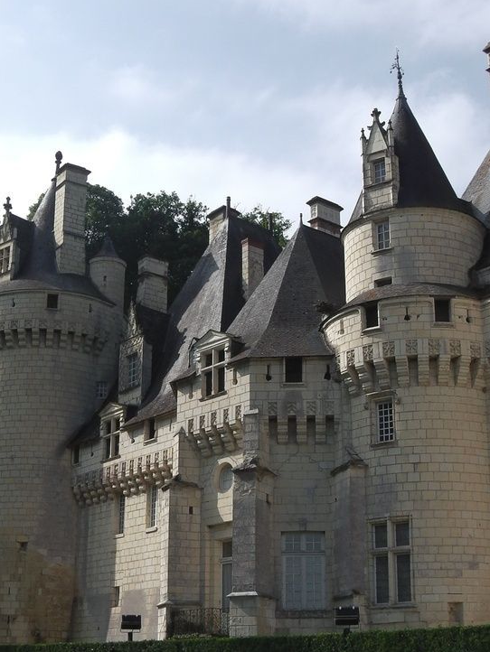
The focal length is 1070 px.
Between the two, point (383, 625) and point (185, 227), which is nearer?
point (383, 625)

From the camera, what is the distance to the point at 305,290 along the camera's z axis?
31.1m

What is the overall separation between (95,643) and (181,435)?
7.31m

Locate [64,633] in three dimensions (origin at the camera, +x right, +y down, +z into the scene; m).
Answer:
(-5.91, 10.08, 34.60)

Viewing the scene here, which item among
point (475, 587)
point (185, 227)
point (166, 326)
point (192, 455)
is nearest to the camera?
point (475, 587)

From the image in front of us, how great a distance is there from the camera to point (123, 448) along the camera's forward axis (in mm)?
34087

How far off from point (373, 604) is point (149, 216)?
115 feet

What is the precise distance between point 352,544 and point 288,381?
504cm

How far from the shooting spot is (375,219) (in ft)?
94.0

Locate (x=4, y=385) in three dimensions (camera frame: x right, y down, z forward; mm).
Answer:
(-8393, 2070, 37185)

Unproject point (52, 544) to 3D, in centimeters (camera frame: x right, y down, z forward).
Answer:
(-642, 733, 3541)

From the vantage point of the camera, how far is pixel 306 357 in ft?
94.3

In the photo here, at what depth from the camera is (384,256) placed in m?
28.2

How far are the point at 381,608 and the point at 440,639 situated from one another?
6.19 m

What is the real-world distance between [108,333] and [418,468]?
16149 millimetres

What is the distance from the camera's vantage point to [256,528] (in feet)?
88.4

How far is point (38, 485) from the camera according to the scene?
118ft

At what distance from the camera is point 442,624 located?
79.8ft

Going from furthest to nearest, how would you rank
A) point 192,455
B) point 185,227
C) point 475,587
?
1. point 185,227
2. point 192,455
3. point 475,587

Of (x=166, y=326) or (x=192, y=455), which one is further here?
(x=166, y=326)

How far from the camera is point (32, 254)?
40.0 meters

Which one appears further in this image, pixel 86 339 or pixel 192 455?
pixel 86 339

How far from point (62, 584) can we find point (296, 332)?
41.2 feet
